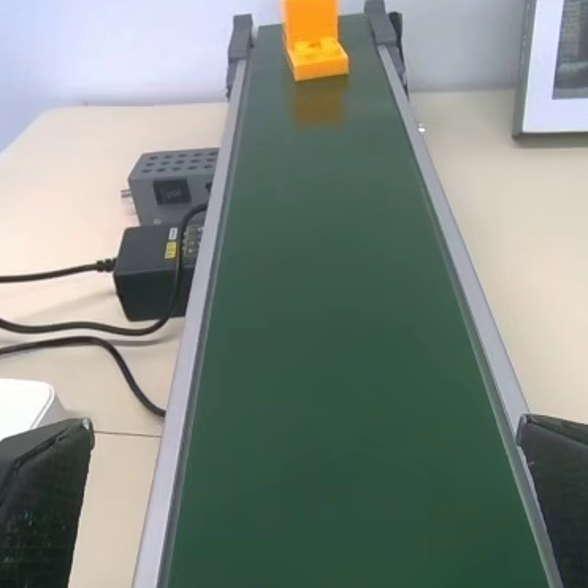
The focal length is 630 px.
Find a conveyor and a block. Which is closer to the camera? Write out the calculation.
Conveyor: at (343, 409), depth ≈ 17.5 cm
Block: at (314, 35), depth ≈ 41.0 cm
Comparison: 17.5 < 41.0
Closer to the camera: conveyor
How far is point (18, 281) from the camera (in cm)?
38.8
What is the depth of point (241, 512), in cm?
15.4
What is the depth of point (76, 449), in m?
0.095
